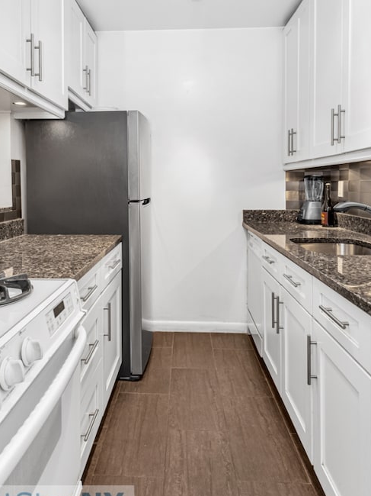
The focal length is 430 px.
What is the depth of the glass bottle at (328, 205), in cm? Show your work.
Opposite edges: (328, 182), (328, 227)
Actual size ≈ 30.4 cm
Size in pixels = 227 − 182 = 45 px
Depth = focal length × actual size ÷ size in pixels = 430 × 30.4 ÷ 45 = 290.5 cm
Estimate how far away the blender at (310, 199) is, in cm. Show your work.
Opposite edges: (313, 174), (308, 224)
Actual size ≈ 36.2 cm
Size in pixels = √((313 − 308)² + (224 − 174)²) = 50 px
Depth = focal length × actual size ÷ size in pixels = 430 × 36.2 ÷ 50 = 311.3 cm
